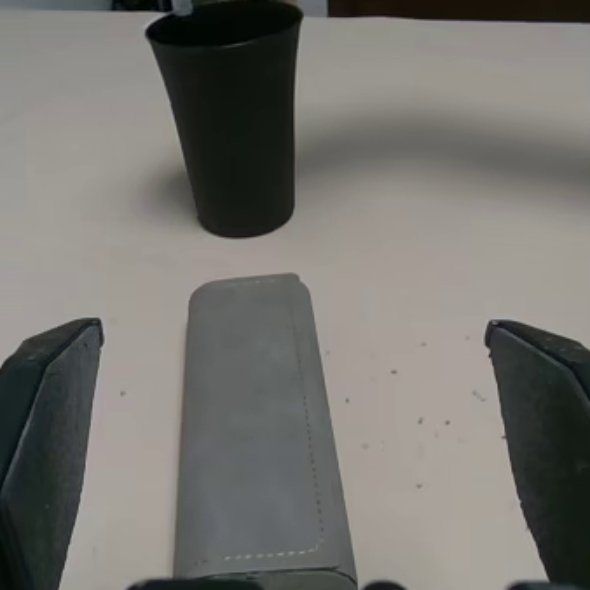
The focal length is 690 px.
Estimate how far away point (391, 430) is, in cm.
27.7
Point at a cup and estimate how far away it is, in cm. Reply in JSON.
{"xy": [229, 54], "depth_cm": 32.3}
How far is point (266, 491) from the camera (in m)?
0.23
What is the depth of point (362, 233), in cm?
39.3
